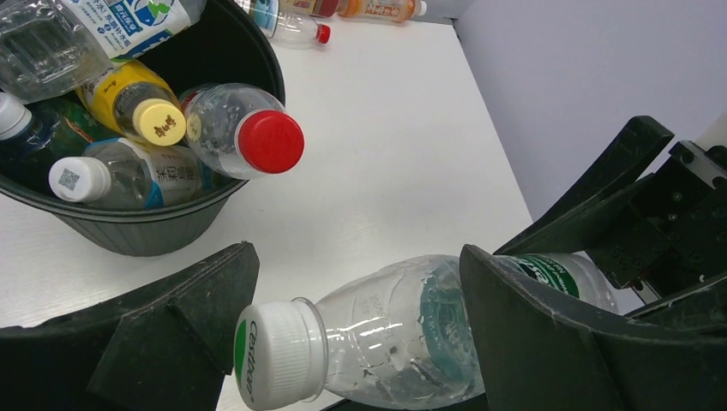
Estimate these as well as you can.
Prompt: Which way should the yellowish bottle at 129,100 be pushed to move it toward the nearest side edge of the photo, right or left?
Response: left

Prompt: Would the yellowish bottle at 129,100 be cut away before the middle if you cropped the photo bit by bit from its right side?
Response: no

Prompt: Compared with panning right, does panning the camera left carry less or more chance of the bin at 218,51 blocking the middle of the view?
Response: more

Prompt: Does a leftward nudge carry the bin at 218,51 toward the centre or away from the centre of the image?
Response: away from the centre

